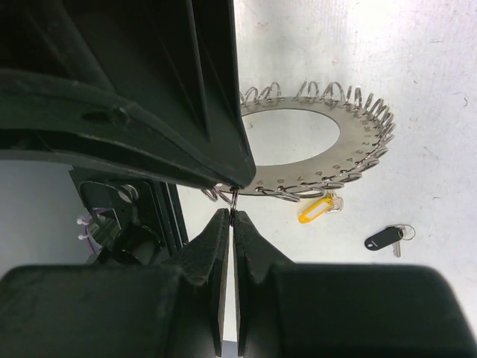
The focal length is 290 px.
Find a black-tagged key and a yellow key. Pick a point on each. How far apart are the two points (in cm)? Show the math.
Black-tagged key: pixel (391, 234), depth ≈ 35.7 cm
Yellow key: pixel (323, 205), depth ≈ 34.9 cm
Offset across the image ≈ 9.4 cm
Depth offset = 35.7 - 34.9 = 0.8 cm
Total distance = √(offset across the image² + depth offset²) = √(9.4² + 0.8²) = 9.4 cm
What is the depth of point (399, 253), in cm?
37.4
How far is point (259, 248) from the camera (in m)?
0.091
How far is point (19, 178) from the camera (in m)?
0.449
